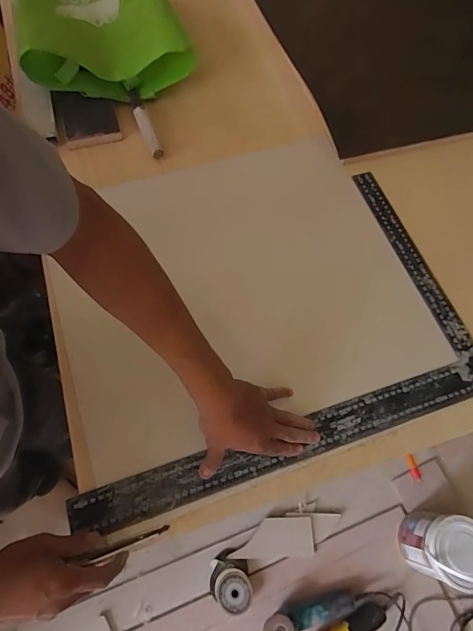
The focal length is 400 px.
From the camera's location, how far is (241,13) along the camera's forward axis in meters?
0.879

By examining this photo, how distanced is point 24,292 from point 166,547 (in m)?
0.908

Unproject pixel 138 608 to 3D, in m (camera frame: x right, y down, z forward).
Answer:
(-0.272, 0.806, 1.094)

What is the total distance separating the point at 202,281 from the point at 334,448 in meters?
0.310

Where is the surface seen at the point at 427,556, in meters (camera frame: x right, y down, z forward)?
(0.494, 0.624, 1.072)

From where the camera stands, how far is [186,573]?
3.705 feet

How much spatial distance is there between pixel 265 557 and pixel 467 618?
57.8 centimetres

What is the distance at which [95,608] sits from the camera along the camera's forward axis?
1.082 m

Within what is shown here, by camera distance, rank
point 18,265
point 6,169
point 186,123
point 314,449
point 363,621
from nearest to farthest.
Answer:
point 6,169 < point 314,449 < point 186,123 < point 363,621 < point 18,265

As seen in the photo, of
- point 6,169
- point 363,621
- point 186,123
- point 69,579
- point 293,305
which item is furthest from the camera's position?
point 363,621

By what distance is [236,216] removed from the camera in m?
0.649

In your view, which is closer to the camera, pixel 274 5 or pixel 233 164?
pixel 233 164

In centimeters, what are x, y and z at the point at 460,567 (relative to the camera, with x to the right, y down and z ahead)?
(55.2, 62.2, 102.5)

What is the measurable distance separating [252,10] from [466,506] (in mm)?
1508

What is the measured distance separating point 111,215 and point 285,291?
0.340m

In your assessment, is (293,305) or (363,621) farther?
(363,621)

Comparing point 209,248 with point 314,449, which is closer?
point 314,449

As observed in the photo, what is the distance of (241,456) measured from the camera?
0.507 m

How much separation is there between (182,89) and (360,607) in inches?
54.21

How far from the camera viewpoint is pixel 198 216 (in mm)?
644

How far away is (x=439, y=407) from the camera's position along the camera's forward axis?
567mm

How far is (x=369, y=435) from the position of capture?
0.542 metres

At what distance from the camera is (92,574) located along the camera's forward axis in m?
0.395
